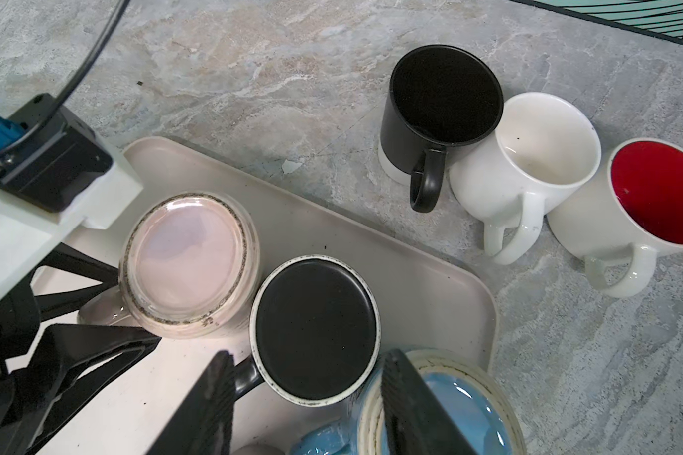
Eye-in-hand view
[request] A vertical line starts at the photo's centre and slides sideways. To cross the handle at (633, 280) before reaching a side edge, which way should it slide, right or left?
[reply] right
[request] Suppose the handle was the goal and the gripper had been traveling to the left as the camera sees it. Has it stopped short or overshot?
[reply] overshot
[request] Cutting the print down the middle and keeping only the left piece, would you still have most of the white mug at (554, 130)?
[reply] no
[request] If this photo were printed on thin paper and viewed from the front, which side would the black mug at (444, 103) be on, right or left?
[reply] right
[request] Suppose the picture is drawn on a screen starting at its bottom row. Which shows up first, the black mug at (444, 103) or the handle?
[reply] the handle
